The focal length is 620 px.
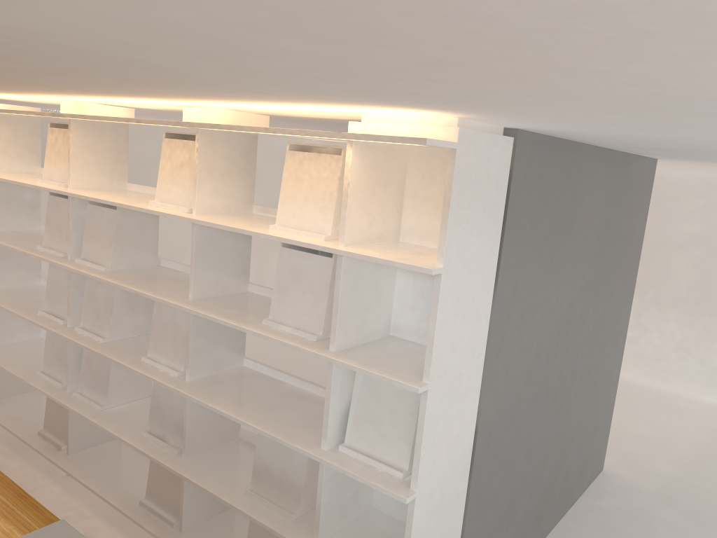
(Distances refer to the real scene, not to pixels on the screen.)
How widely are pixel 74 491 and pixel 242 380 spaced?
46.8 inches

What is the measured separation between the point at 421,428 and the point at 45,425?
94.4 inches

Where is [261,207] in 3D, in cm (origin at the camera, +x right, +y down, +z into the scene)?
(-39, -25, 252)

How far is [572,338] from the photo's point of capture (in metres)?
2.71

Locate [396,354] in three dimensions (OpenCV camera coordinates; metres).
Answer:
(0.12, 0.27, 1.95)

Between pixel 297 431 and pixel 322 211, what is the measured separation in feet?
2.44

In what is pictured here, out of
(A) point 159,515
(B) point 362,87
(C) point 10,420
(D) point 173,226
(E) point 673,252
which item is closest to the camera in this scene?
(B) point 362,87

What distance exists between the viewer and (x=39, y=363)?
3.34 meters

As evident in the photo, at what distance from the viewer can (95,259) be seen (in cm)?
282

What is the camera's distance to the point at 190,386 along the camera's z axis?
2.39 m

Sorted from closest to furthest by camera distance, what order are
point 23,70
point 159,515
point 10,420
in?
point 23,70 < point 159,515 < point 10,420

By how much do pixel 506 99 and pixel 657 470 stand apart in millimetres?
3415

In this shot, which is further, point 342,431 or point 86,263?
point 86,263

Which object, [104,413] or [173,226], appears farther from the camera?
[173,226]

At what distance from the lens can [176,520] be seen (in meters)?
2.62

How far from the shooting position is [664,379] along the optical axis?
5.22m

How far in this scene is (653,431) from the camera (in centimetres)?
433

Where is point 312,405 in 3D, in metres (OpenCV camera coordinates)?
(-0.17, 0.51, 2.31)

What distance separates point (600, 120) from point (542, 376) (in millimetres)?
1371

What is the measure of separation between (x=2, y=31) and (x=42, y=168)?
120 inches

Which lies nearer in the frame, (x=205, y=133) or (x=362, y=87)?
(x=362, y=87)

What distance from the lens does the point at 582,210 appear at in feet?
8.19

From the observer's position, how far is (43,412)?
3.50 m
